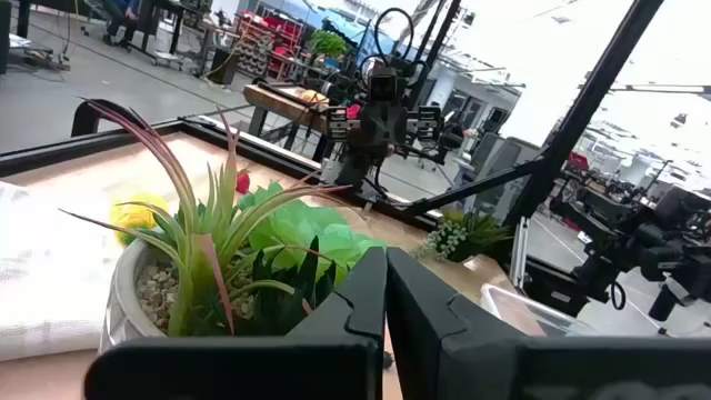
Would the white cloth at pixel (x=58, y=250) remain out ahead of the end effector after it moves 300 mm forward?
No.
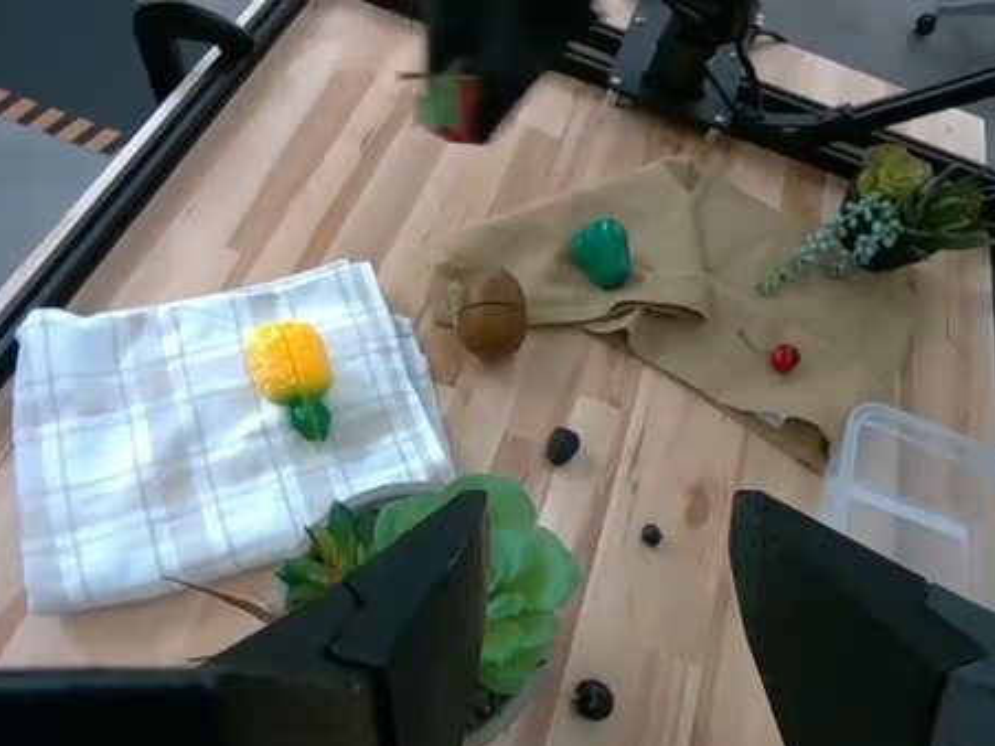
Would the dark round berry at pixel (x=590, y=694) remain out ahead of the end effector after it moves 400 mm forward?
No.
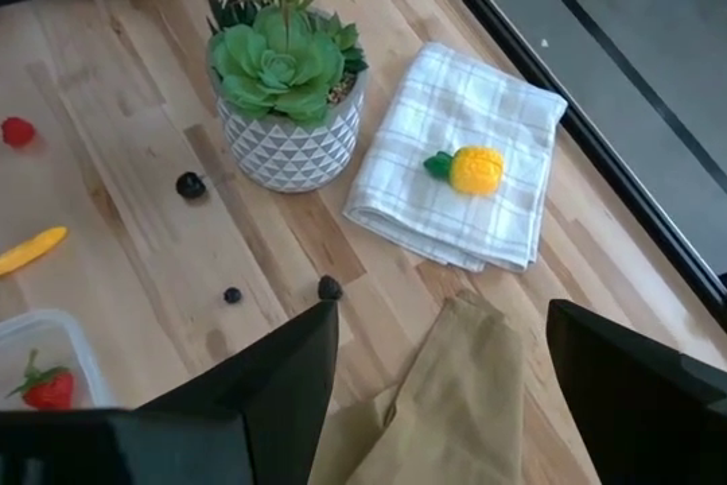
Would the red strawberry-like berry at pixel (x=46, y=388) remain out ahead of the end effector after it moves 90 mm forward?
Yes.
